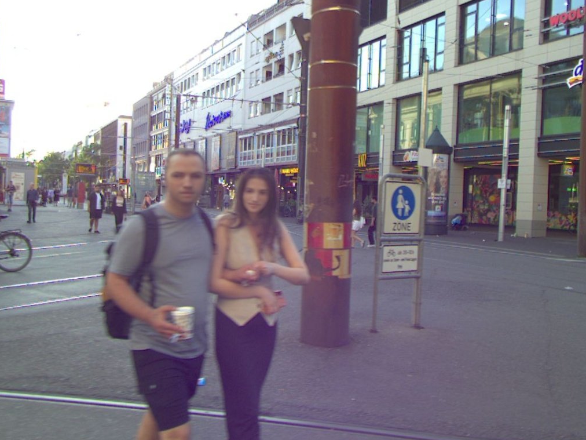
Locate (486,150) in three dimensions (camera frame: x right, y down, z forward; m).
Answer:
(10.24, -3.59, 31.50)

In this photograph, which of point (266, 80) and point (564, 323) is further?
point (266, 80)

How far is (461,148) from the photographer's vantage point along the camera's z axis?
3299 centimetres

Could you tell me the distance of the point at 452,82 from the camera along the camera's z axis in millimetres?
33589

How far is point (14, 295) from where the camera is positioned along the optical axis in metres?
7.59

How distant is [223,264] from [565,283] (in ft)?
36.2

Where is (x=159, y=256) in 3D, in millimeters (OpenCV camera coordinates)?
(-579, 151, 2425)

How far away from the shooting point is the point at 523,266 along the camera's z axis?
48.4 ft

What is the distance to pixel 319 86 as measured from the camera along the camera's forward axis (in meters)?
5.67

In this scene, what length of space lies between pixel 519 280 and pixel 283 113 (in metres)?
40.8

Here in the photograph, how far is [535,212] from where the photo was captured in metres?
29.3

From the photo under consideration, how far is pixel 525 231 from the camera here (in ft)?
95.3

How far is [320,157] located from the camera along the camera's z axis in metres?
5.76

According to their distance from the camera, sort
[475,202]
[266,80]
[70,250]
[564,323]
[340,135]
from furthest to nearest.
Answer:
1. [266,80]
2. [475,202]
3. [70,250]
4. [564,323]
5. [340,135]

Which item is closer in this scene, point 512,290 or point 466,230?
point 512,290

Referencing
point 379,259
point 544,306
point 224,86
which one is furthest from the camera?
point 224,86

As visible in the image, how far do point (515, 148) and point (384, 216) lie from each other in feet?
83.2

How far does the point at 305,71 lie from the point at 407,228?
2194 mm

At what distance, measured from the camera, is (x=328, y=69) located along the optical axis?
224 inches

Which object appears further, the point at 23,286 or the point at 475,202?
the point at 475,202

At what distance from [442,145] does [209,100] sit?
149 ft

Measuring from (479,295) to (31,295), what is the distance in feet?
22.4

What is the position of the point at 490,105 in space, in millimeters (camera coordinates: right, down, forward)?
(26673, -15018, 80082)
